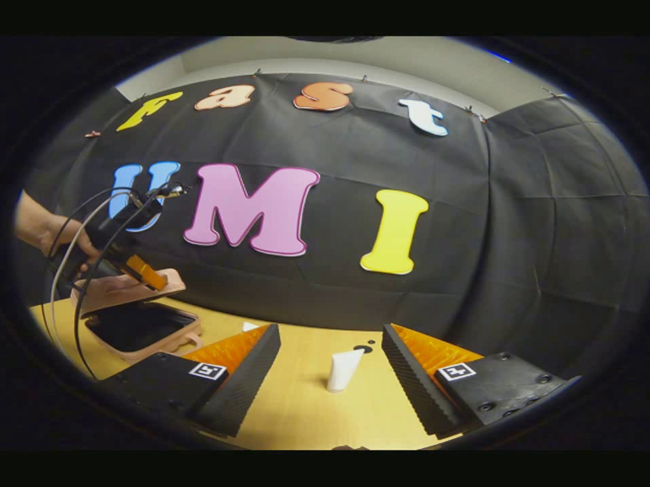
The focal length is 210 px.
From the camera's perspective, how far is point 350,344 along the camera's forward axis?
1.781 feet

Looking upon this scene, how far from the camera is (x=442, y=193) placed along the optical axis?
55.8 centimetres

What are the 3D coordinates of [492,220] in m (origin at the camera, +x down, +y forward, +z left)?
(-0.115, 0.552, -0.618)

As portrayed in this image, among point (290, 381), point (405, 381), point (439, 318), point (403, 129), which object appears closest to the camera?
point (405, 381)

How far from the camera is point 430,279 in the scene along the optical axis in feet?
1.98

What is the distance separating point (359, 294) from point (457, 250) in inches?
14.92

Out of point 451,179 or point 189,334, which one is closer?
point 189,334

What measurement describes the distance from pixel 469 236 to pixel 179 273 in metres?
1.01

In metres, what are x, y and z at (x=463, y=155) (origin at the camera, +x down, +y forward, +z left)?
(-0.388, 0.540, -0.501)

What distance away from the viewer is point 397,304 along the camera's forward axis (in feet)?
2.01

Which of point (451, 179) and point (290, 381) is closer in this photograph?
point (290, 381)

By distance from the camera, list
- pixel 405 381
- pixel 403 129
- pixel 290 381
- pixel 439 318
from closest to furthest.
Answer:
pixel 405 381 < pixel 290 381 < pixel 403 129 < pixel 439 318

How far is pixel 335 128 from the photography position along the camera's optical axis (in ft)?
1.70

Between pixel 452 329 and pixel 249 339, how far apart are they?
824 mm

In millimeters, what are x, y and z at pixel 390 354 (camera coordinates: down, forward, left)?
(82, 111, -43)

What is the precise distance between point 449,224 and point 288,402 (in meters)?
0.71

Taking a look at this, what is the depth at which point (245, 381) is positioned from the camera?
0.07m

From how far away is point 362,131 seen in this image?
52.2 cm

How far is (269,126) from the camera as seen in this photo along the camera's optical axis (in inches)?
19.68

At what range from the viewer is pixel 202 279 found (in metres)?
0.56

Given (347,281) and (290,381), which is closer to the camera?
(290,381)

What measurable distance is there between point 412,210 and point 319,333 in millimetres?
514

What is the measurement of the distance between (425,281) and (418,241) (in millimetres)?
156
